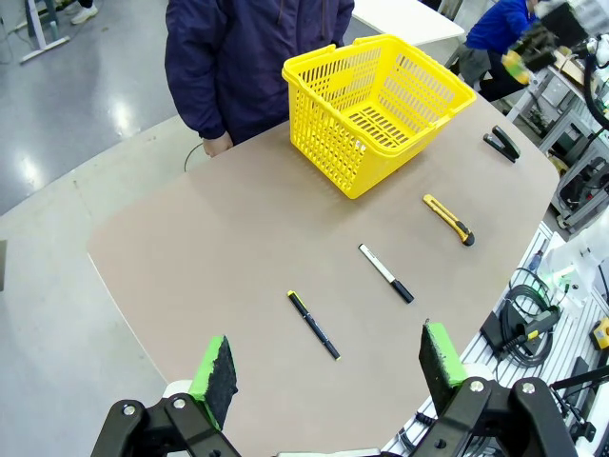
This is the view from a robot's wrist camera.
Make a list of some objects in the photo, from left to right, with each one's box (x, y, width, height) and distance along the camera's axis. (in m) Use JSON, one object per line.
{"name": "yellow plastic basket", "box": [283, 35, 193, 163], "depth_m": 0.798}
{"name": "black and yellow pen", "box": [287, 290, 54, 70], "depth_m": 0.545}
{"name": "black and white marker", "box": [359, 244, 55, 60], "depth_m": 0.585}
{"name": "yellow utility knife", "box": [423, 194, 52, 53], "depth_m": 0.667}
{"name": "black stapler", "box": [483, 126, 38, 37], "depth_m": 0.862}

